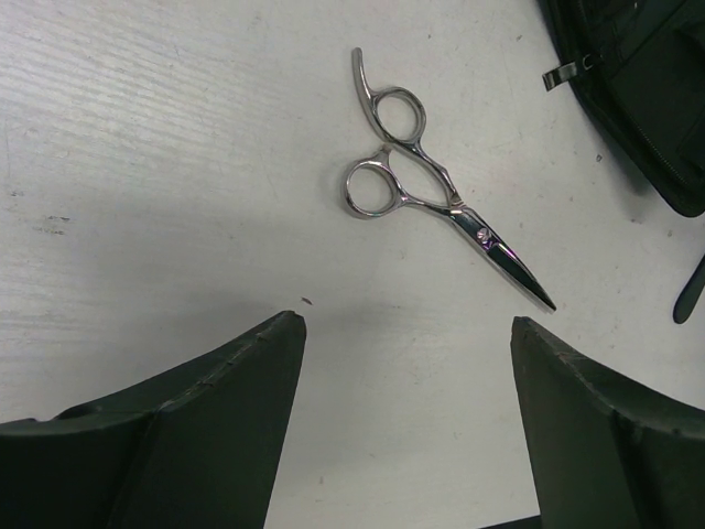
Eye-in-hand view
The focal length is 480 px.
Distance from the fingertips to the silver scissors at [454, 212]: 8.9 cm.
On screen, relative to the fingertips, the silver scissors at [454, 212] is higher.
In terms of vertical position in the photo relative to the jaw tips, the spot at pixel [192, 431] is further down.
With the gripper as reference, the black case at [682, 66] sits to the right.
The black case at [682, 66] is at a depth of 27.6 cm.
